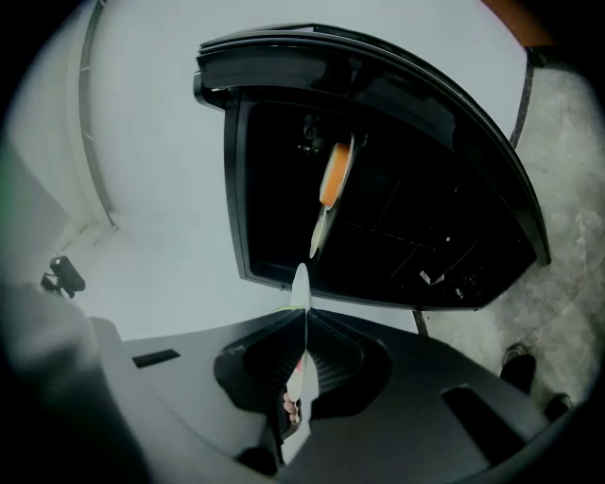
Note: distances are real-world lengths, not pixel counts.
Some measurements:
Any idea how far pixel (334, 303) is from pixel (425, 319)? 62.1cm
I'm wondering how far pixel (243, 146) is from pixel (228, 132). 2.5cm
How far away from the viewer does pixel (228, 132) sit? 13.6cm
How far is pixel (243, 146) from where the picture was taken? 14.9cm
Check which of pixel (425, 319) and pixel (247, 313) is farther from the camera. pixel (425, 319)
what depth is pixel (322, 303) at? 68.1cm
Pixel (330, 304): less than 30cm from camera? no
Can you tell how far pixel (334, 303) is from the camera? 71.0cm
